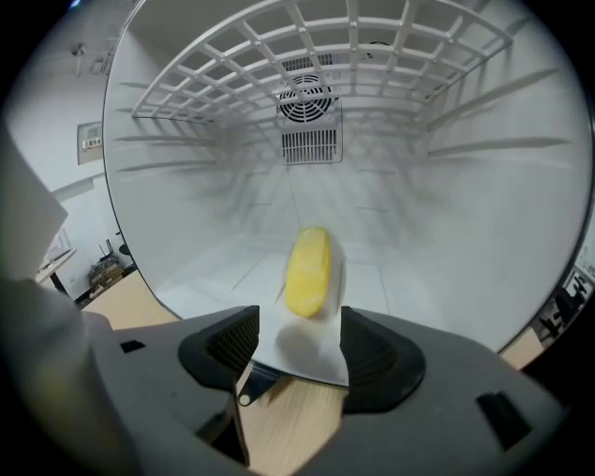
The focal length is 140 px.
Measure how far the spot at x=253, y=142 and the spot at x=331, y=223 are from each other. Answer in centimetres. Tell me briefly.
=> 20.0 centimeters
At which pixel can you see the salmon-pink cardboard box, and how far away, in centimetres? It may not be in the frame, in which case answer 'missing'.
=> missing
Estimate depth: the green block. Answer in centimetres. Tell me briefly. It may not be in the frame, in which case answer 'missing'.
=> missing
